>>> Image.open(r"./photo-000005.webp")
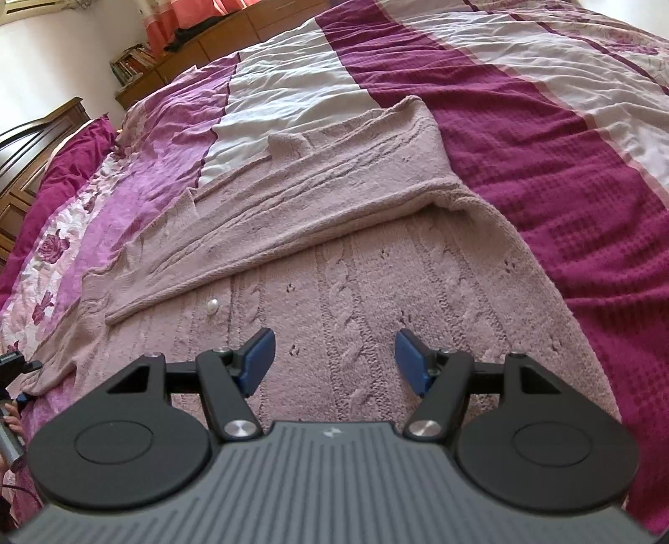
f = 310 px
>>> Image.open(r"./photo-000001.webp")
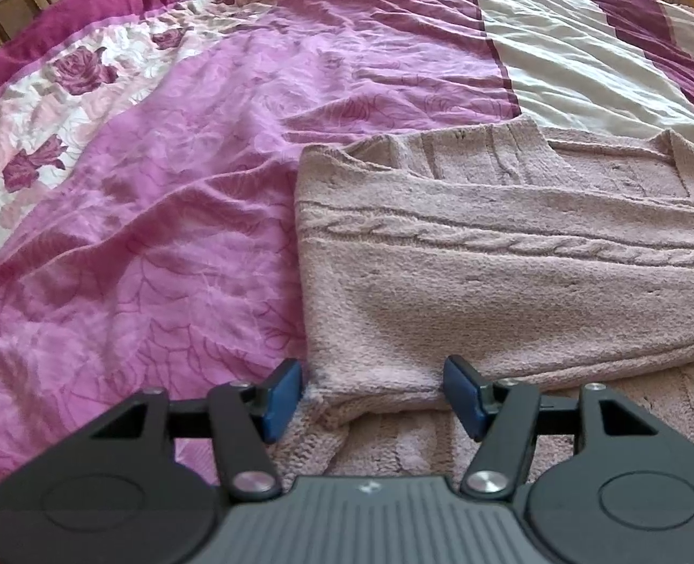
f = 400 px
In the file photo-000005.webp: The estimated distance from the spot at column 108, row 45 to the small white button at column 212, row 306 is 294.0cm.
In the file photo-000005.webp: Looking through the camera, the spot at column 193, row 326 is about 23.7cm away.
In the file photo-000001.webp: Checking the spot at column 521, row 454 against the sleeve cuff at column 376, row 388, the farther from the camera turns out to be the sleeve cuff at column 376, row 388.
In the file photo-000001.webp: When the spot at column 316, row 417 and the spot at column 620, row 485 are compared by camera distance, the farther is the spot at column 316, row 417.
